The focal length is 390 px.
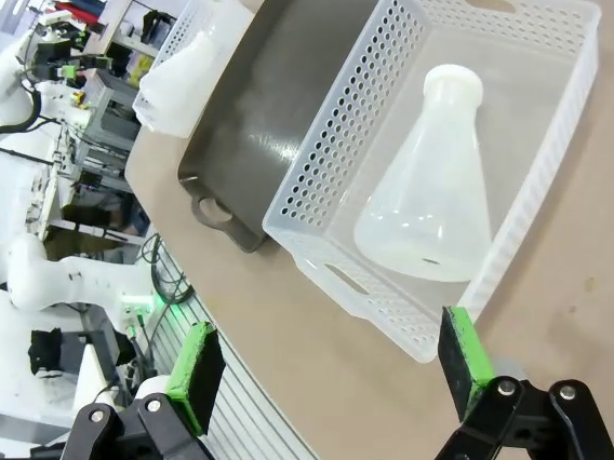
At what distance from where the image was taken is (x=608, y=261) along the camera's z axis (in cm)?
22.6

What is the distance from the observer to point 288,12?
22.76 inches

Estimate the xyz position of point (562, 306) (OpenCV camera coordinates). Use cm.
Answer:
(19.0, 5.7, 24.4)

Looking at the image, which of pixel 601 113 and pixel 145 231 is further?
pixel 145 231

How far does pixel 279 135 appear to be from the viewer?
1.690ft

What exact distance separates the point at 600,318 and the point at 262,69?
0.560m

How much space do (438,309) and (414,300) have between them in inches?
0.97

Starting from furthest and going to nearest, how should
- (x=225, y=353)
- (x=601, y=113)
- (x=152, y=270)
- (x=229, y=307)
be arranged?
(x=152, y=270), (x=225, y=353), (x=229, y=307), (x=601, y=113)

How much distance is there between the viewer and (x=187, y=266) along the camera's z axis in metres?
0.619

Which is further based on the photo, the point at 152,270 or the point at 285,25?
the point at 152,270

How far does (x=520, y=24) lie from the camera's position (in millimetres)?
271

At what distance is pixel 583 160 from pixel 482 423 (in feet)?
0.877

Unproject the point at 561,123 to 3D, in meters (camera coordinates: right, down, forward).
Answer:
(0.165, -0.070, 0.211)

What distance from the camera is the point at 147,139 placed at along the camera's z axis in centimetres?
87.4

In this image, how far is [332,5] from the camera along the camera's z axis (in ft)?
1.650

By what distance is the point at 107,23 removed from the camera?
2172mm

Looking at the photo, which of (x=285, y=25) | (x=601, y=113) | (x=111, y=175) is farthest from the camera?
(x=111, y=175)

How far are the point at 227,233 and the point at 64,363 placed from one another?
251.9 cm

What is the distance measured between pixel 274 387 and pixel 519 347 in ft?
0.918

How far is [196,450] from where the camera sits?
0.255 ft

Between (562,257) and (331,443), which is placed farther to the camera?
(331,443)

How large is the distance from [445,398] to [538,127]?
0.243 meters

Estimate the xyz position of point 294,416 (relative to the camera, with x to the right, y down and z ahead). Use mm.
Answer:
(-15, 207, 402)
